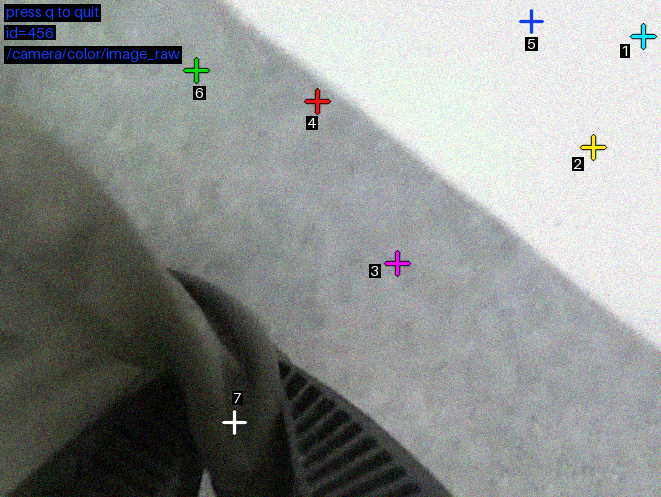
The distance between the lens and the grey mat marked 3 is 32.8 cm.
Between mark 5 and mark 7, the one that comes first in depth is mark 7.
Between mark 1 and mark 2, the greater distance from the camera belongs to mark 2.
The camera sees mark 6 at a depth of 27.8 cm.
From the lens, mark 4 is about 32.1 cm away.
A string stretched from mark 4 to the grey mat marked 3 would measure 8.7 cm.
